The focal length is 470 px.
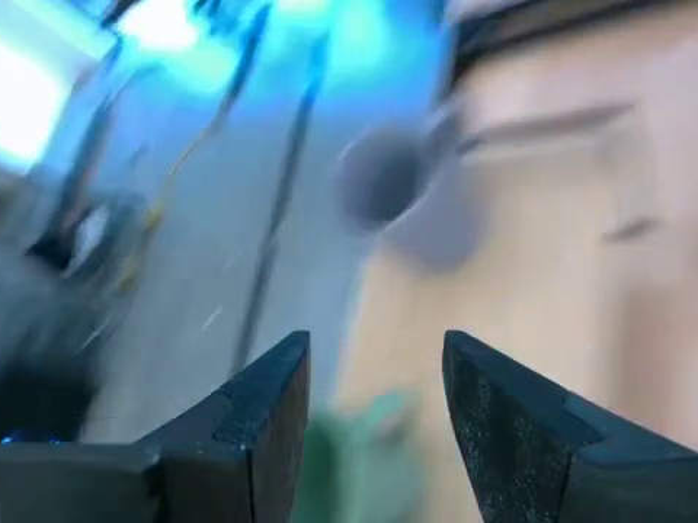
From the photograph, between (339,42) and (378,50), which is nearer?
(378,50)

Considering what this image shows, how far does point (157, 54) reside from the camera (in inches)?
147.39

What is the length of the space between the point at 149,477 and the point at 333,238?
1.89 meters

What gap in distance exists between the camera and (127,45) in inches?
158.09

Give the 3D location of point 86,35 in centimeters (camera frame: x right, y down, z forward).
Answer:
(-241.9, -208.4, 421.7)

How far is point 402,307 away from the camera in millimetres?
385

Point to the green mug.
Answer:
[349,435]

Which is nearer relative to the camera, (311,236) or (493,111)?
(493,111)

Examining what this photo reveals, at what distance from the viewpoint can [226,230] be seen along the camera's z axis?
2.41 metres

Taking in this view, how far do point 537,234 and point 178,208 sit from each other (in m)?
2.73

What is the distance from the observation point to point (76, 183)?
148.27 inches

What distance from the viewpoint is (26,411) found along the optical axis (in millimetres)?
2396

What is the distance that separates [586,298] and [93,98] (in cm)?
489.1

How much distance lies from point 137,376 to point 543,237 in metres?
2.51

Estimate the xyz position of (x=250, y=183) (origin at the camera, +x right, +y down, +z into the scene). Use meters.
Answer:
(-0.510, -0.403, 2.424)

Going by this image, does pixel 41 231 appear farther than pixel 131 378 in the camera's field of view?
Yes

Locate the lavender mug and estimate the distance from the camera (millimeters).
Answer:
(393,183), 422 millimeters

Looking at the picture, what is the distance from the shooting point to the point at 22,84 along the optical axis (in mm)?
3970

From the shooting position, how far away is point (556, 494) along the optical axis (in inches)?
2.47
